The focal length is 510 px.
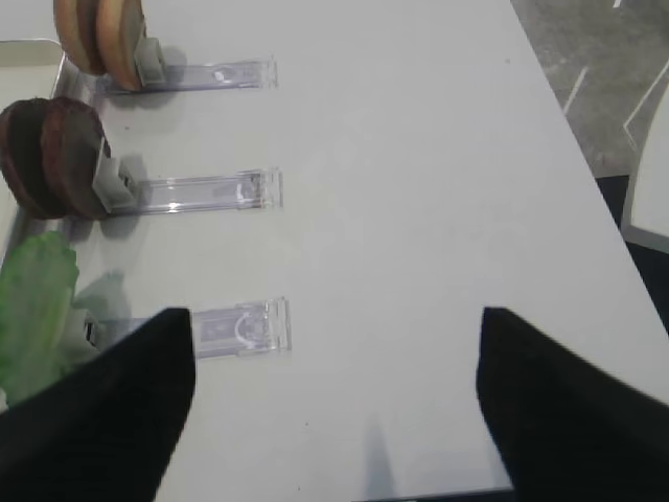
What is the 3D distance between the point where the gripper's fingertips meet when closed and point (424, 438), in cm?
23.2

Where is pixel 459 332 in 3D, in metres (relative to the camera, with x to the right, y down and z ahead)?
(0.087, 0.069, 0.363)

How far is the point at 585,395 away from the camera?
8.0 cm

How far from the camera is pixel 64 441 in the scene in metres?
0.067

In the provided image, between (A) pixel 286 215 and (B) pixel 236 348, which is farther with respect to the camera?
(A) pixel 286 215

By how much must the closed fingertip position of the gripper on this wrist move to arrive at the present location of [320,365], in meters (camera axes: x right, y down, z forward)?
(-0.011, 0.064, 0.226)

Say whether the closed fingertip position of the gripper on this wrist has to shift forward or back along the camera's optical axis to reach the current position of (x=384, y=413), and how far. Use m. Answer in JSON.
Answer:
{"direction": "forward", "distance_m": 0.209}

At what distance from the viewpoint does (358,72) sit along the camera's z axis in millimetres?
514

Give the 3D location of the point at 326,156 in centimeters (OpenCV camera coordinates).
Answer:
(-1.0, -7.0, 45.4)

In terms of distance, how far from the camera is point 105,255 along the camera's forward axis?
39.7cm

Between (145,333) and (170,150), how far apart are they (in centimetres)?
38.2

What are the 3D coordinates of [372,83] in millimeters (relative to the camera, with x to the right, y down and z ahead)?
(35, -150, 506)

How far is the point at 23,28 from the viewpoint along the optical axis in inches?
21.22

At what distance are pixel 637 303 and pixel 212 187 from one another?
0.342 metres

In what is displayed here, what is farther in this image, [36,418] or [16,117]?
[16,117]

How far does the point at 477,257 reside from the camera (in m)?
0.397

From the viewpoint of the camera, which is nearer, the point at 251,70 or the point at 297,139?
the point at 297,139

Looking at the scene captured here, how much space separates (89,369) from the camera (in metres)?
0.089

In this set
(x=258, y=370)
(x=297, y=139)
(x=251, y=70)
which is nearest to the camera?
(x=258, y=370)

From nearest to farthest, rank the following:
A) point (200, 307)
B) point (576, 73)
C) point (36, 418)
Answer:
point (36, 418)
point (200, 307)
point (576, 73)

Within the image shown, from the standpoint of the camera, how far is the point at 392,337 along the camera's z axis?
36.1 centimetres

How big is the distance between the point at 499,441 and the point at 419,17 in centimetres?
53.9

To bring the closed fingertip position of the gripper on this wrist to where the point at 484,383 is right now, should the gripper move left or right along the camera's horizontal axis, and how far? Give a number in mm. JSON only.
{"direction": "right", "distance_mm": 34}

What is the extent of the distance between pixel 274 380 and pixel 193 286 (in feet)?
0.316

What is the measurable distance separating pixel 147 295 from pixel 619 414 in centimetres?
35.4

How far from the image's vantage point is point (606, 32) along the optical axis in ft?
5.938

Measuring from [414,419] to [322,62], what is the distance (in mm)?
359
